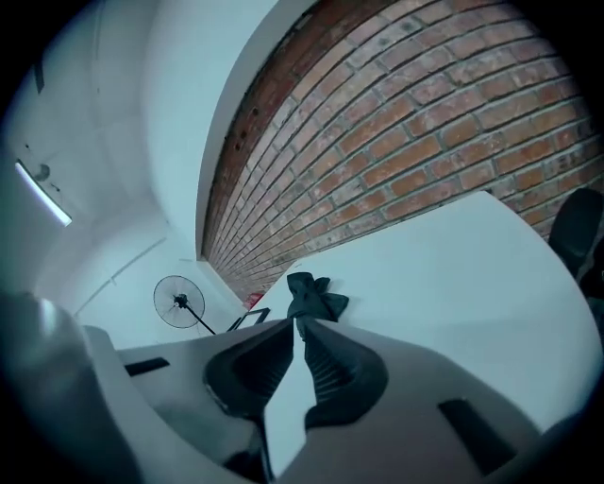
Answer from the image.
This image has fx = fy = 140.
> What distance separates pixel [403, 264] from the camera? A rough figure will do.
It's roughly 25 cm from the lens.
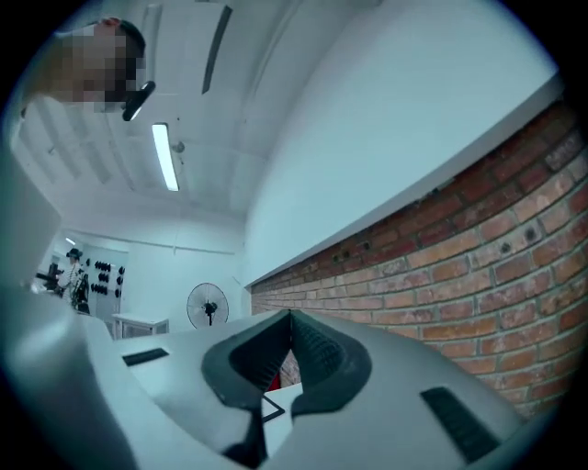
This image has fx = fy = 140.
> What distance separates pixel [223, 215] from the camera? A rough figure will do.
It's roughly 288 cm from the lens.
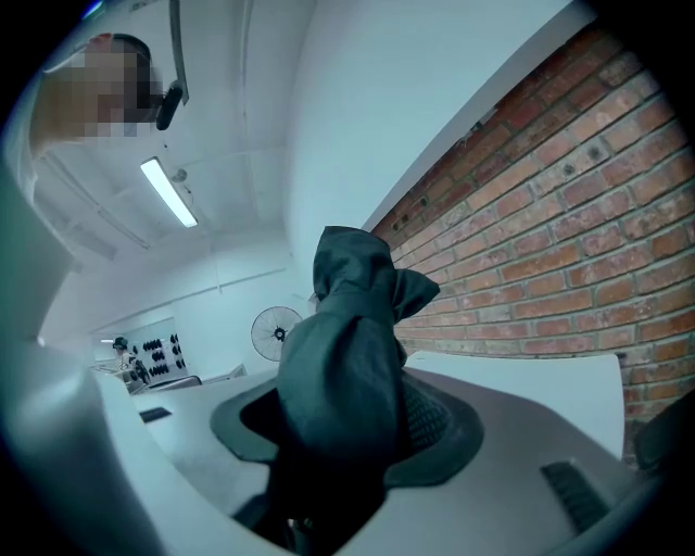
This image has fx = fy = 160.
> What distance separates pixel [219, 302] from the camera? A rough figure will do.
It's roughly 230 cm from the lens.
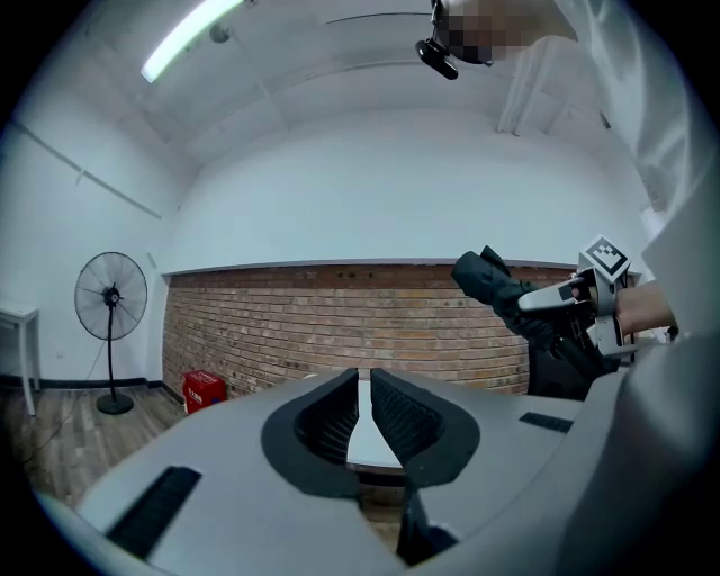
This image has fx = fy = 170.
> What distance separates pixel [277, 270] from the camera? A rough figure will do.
It's roughly 114 cm from the lens.
